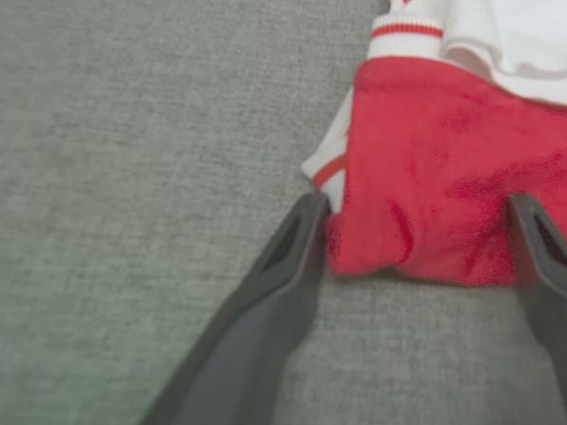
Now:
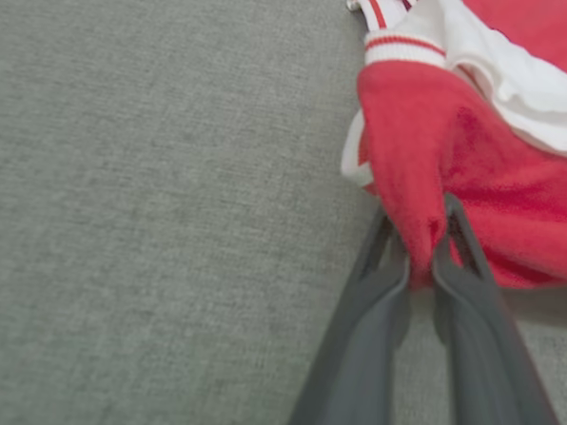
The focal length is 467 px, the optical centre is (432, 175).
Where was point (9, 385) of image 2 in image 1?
out of view
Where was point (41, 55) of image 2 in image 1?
out of view
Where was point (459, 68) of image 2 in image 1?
moved
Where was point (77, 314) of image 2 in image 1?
out of view
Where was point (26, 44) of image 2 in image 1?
out of view
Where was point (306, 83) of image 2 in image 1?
[222, 284]
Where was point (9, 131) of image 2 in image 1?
out of view
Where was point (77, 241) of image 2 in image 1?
out of view
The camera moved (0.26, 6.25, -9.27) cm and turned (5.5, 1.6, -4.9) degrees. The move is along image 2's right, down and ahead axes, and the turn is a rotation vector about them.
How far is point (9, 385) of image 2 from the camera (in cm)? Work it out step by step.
Match in image 1: out of view, so can't triangulate
Depth by eye ≈ 10.0 cm
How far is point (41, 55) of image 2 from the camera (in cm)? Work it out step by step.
Match in image 1: out of view, so can't triangulate
Depth by eye ≈ 16.2 cm
